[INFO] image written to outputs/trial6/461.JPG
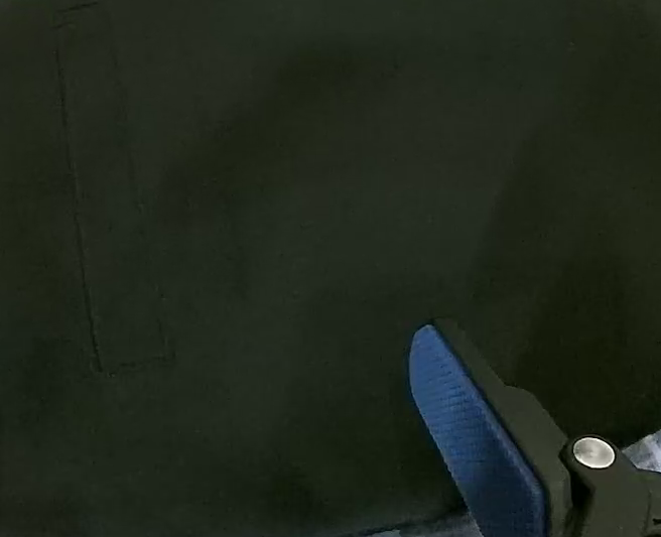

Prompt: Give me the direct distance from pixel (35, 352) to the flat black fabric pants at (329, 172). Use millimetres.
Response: About 86 millimeters, straight-line.

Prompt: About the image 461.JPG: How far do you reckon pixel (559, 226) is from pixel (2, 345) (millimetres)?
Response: roughly 143 millimeters

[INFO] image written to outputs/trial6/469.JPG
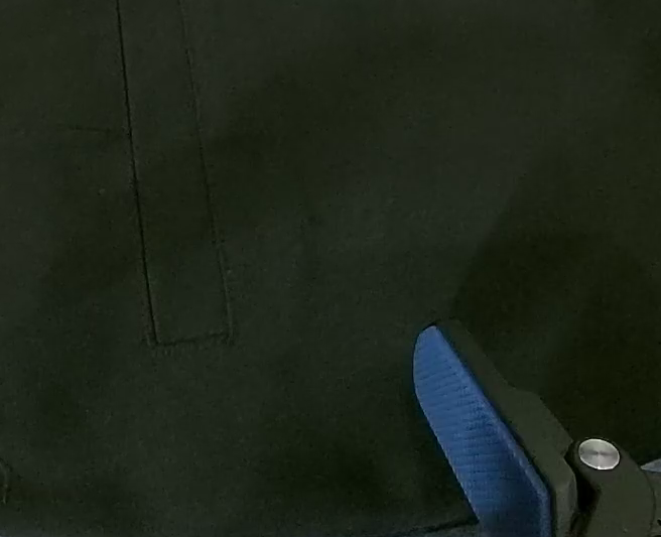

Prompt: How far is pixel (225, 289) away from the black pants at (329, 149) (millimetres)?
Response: Close to 41 millimeters.

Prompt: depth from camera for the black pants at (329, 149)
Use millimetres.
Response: That's 145 millimeters.

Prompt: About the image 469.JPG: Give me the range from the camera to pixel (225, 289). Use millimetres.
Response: Approximately 133 millimeters.

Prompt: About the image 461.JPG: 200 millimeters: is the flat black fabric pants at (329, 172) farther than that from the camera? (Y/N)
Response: N

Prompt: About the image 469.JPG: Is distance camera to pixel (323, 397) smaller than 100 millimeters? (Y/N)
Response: N

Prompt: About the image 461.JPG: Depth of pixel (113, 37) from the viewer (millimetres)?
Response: Roughly 165 millimeters from the viewpoint.

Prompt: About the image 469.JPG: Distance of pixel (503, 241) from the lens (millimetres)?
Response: Pixel (503, 241) sits about 142 millimeters away.

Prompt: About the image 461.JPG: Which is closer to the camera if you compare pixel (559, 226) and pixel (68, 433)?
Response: The closer one is pixel (68, 433).

